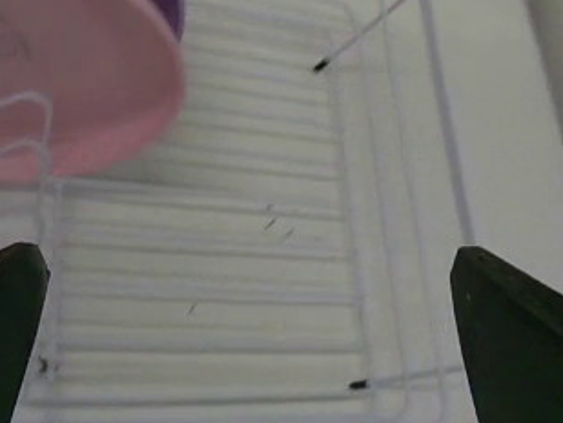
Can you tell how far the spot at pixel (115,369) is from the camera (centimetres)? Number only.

40.2

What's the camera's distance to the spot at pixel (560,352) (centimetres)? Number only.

9.1

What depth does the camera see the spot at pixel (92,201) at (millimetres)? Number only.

429

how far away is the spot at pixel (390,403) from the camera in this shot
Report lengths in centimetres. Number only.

46.8

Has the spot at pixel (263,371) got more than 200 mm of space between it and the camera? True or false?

True

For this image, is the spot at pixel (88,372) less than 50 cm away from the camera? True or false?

True

